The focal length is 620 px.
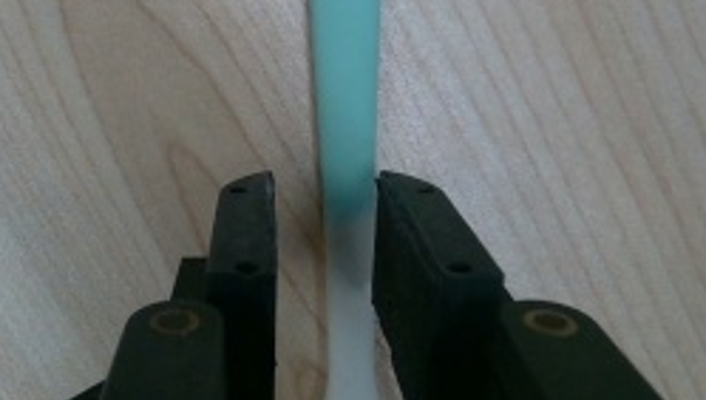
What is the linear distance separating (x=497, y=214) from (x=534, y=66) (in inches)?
1.09

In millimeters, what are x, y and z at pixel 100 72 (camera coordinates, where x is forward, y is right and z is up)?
(103, -44, 22)

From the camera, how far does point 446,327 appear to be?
0.244ft

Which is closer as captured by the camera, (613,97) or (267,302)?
(267,302)

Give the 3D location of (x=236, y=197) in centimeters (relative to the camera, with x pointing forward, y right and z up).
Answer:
(8.6, -1.7, 0.0)

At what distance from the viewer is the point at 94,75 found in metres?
0.103

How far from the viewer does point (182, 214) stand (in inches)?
4.35

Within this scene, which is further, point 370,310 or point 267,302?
point 370,310

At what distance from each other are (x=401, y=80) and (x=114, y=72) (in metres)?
0.051

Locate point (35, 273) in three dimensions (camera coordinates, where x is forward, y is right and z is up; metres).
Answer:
(0.108, -0.059, -0.014)

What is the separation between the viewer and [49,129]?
0.103 m

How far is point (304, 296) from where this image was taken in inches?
4.06

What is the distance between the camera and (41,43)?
0.328ft

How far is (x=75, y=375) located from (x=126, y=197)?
37 millimetres

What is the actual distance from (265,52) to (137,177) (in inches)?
1.26

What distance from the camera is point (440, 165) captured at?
0.117m

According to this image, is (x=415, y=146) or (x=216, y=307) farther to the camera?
(x=415, y=146)

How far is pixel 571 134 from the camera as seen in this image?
12.0 centimetres

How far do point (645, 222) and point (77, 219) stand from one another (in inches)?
4.22

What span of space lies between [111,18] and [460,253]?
7.1cm

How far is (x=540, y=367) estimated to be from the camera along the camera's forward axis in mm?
65
